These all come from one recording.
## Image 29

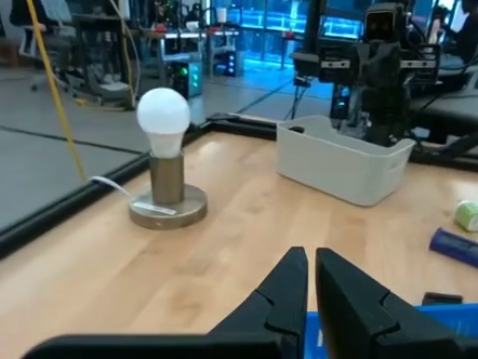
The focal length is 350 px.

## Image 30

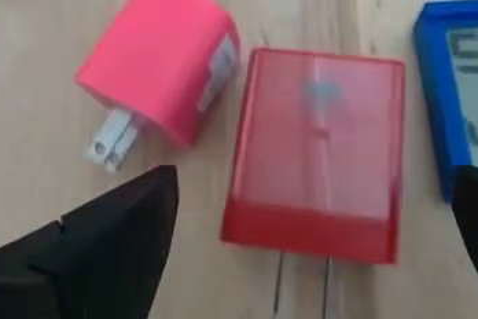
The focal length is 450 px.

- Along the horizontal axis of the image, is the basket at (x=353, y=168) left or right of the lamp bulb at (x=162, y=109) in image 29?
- Right
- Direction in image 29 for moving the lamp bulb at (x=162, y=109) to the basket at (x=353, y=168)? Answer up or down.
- Down
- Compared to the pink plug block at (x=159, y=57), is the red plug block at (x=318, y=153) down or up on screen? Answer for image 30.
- Down
